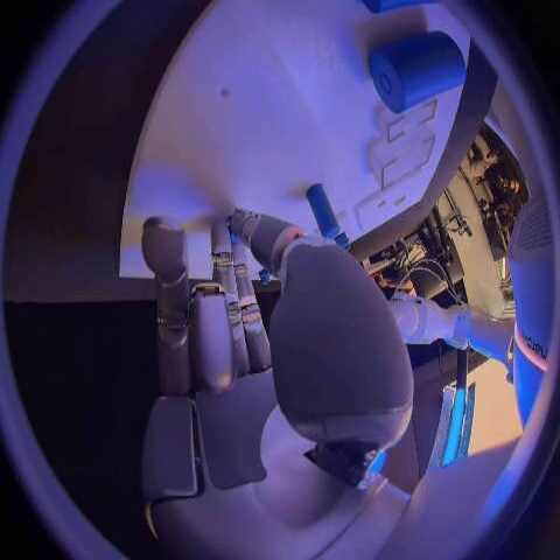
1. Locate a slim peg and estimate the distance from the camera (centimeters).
(324,216), 11.9 cm
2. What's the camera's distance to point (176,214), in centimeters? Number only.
10.4
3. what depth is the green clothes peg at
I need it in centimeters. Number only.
Not found
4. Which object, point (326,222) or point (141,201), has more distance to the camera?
point (326,222)
